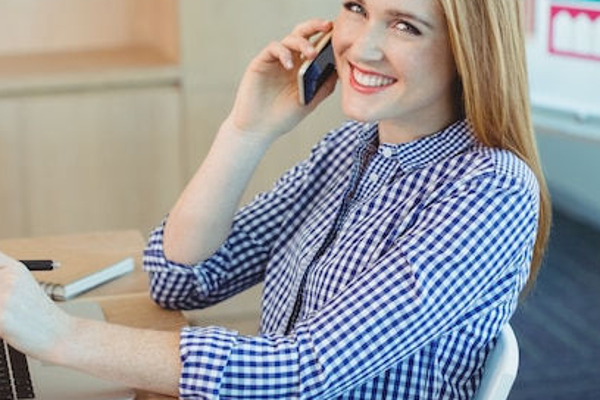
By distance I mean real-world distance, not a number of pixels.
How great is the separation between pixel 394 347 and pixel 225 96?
2.02 metres

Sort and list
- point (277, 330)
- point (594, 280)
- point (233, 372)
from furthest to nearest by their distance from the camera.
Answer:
point (594, 280) > point (277, 330) > point (233, 372)

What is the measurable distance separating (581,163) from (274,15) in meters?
1.82

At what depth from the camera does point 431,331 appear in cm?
141

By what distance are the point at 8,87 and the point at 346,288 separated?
6.55ft

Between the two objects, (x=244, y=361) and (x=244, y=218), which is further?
(x=244, y=218)

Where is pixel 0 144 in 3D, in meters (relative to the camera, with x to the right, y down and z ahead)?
(-0.79, -0.15, 3.26)

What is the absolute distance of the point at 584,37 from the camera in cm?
304

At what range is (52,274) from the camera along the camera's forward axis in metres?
1.87

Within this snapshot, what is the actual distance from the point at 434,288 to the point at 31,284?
448 mm

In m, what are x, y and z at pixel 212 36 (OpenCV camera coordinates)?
(-0.23, -0.44, 3.30)

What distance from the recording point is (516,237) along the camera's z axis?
145cm

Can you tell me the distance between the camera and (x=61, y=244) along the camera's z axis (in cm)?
201

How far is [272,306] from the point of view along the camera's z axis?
170 cm

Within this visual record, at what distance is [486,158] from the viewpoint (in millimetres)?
1512

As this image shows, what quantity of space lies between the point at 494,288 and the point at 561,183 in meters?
3.51

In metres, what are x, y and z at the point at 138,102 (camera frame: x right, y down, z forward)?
(-0.43, -0.26, 3.32)

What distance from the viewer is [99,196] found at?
3382 millimetres

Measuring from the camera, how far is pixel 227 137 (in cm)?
178

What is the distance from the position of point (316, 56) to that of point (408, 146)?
224 millimetres

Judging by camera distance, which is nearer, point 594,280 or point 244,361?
point 244,361

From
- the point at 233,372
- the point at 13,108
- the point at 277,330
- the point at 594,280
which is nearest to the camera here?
the point at 233,372

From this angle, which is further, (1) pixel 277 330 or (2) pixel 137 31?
(2) pixel 137 31
